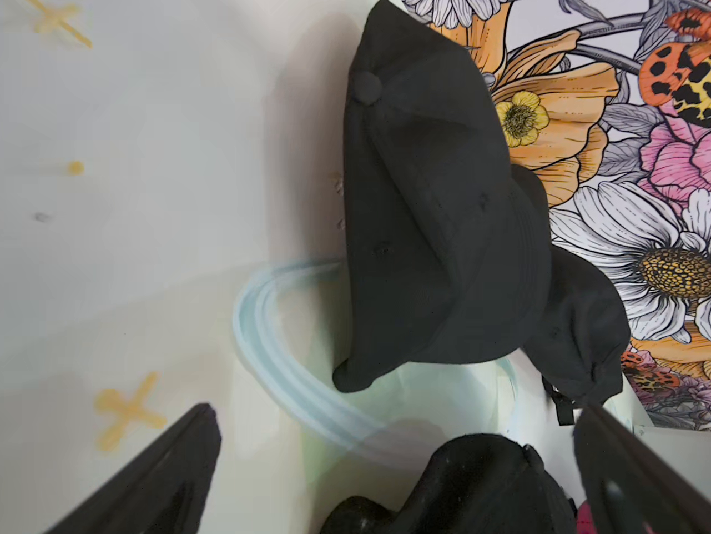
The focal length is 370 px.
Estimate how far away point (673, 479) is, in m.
0.071
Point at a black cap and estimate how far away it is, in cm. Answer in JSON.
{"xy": [447, 214], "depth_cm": 16.7}
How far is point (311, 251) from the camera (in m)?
0.202
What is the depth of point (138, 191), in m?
0.146
